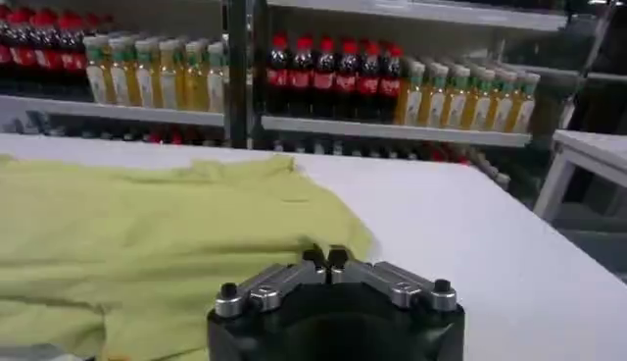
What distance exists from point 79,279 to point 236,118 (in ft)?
2.39

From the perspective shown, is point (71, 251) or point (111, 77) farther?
point (111, 77)

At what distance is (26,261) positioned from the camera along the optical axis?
0.880 feet

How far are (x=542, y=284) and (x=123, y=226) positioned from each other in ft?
1.34

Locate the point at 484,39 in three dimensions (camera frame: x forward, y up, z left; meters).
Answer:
(1.254, 0.573, -0.651)

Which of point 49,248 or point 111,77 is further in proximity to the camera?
point 111,77

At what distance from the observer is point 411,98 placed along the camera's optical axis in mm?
1013

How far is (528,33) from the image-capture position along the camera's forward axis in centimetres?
117.0

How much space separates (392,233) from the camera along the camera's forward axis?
0.36 meters

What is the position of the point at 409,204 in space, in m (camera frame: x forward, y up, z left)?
(0.426, -0.023, -0.121)

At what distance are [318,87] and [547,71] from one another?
725mm

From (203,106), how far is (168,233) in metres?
0.80

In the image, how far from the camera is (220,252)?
0.30 m

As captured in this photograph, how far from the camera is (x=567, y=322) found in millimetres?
261

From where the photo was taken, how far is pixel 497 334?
24.4 cm

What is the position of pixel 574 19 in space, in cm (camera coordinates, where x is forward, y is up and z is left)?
(93.0, 48.5, -74.4)

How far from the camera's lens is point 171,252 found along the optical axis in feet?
0.94

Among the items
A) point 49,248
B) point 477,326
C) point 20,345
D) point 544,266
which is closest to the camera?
point 20,345

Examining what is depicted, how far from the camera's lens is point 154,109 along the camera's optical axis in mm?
1000

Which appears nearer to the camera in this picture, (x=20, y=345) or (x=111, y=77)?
(x=20, y=345)

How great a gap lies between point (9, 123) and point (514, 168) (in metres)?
1.85

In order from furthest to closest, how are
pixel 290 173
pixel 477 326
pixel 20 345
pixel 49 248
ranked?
pixel 290 173
pixel 49 248
pixel 477 326
pixel 20 345

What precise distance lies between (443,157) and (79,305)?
3.690ft
